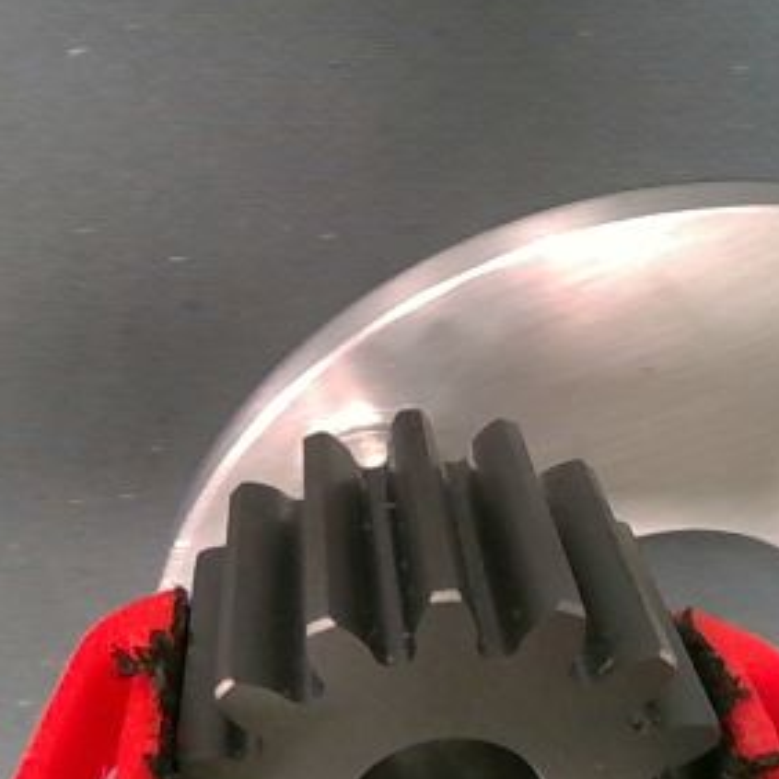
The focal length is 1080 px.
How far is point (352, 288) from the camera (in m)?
0.124
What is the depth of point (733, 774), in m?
0.077
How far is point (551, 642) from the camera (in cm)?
7.4
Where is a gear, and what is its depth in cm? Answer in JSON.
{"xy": [446, 719], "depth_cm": 7.7}
